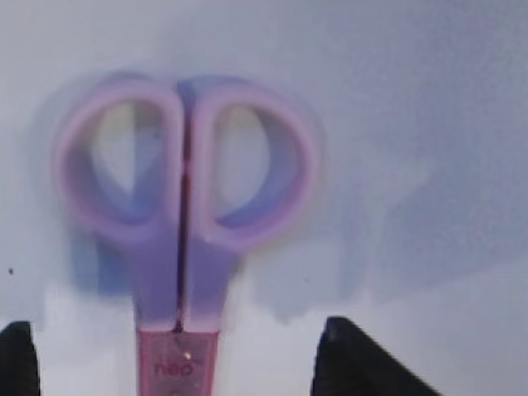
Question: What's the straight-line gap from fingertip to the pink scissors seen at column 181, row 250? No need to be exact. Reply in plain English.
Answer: Approximately 0.02 metres.

